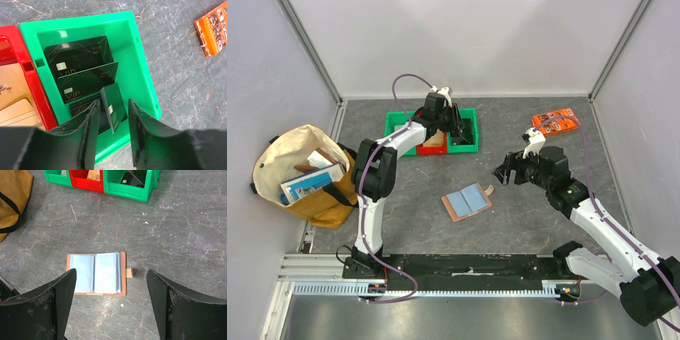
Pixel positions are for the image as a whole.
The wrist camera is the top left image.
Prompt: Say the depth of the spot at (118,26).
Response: about 6.9 inches

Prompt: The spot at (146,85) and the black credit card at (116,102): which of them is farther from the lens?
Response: the black credit card at (116,102)

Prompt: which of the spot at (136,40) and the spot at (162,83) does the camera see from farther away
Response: the spot at (162,83)

